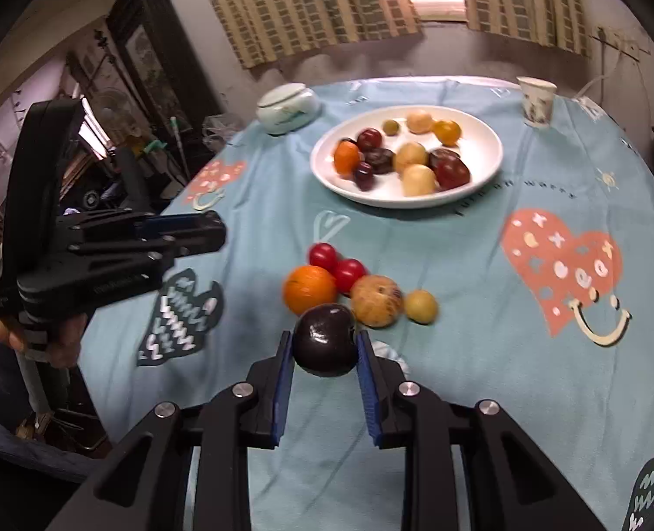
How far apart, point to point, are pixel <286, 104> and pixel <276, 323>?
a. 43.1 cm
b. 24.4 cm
a
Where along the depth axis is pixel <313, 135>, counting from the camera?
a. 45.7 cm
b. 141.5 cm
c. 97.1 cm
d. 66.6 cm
a
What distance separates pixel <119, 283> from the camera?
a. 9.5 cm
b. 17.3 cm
a
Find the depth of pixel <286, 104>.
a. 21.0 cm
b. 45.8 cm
b
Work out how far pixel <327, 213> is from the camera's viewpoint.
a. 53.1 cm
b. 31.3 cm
b
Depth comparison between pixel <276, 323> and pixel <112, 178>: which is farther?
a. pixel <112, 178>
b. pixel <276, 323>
a
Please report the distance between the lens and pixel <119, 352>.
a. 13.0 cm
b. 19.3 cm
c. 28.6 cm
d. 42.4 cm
c
